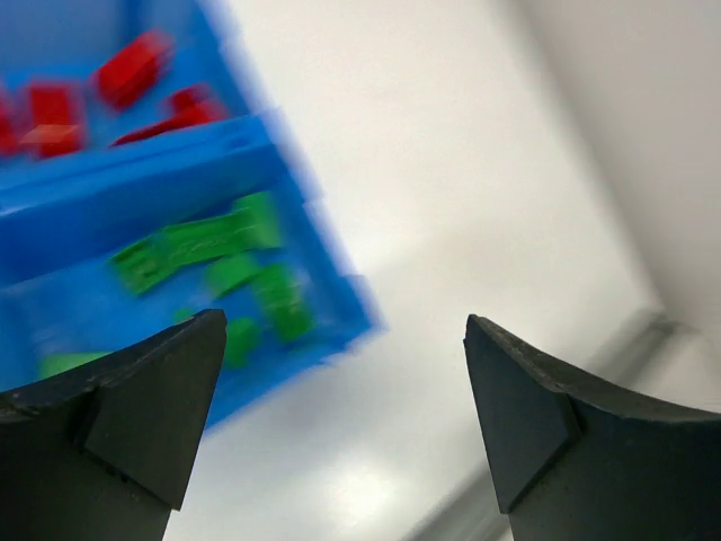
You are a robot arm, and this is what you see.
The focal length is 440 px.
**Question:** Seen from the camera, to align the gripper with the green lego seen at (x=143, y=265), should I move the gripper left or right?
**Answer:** left

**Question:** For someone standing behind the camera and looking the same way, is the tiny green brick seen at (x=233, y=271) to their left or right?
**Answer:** left

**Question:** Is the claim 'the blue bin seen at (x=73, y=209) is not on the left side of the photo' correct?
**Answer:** no

